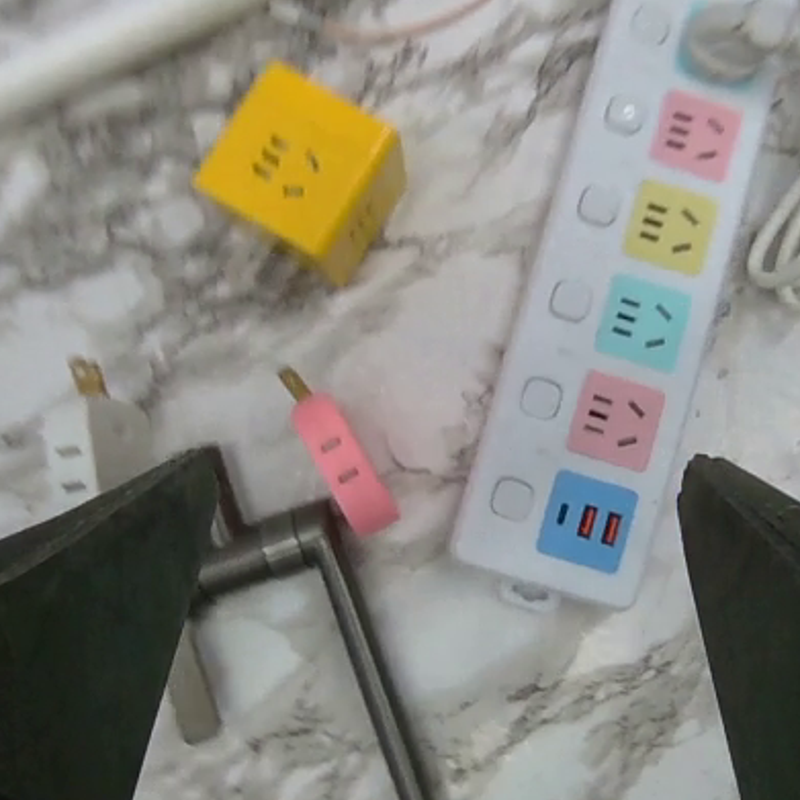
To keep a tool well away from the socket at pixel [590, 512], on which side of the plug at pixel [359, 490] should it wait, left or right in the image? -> Left
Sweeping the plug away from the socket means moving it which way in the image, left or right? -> Left
